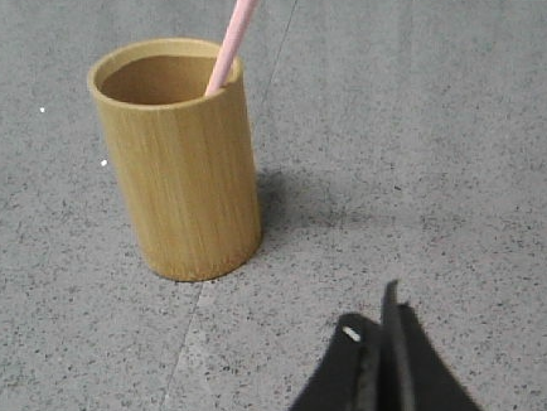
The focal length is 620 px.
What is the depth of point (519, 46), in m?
0.65
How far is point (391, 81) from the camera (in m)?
0.60
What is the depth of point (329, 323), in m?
0.37
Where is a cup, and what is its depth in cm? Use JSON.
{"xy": [178, 143], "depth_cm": 32.9}
